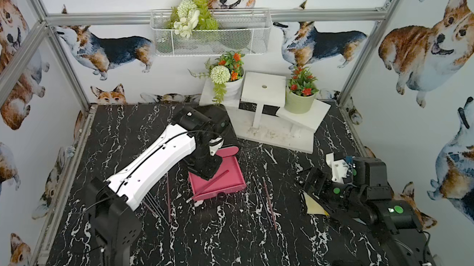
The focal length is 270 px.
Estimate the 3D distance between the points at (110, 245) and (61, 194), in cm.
60.4
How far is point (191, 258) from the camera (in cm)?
82.1
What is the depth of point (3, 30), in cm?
76.0
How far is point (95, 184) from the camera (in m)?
0.477
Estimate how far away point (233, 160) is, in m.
0.934
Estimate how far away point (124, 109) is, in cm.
122.8
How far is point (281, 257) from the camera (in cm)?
82.0
